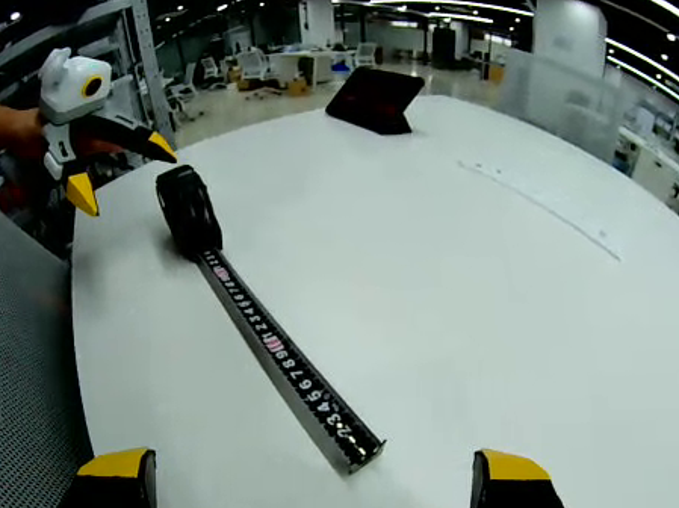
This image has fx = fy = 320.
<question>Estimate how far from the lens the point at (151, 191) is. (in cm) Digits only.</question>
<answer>44.2</answer>
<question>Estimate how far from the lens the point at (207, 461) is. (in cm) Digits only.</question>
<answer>15.3</answer>
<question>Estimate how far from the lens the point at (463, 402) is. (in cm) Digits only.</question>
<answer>18.9</answer>
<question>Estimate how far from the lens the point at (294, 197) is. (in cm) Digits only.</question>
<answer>39.7</answer>
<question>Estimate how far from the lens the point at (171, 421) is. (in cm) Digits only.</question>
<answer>17.2</answer>
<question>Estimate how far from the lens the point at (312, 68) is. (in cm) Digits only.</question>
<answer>402.7</answer>
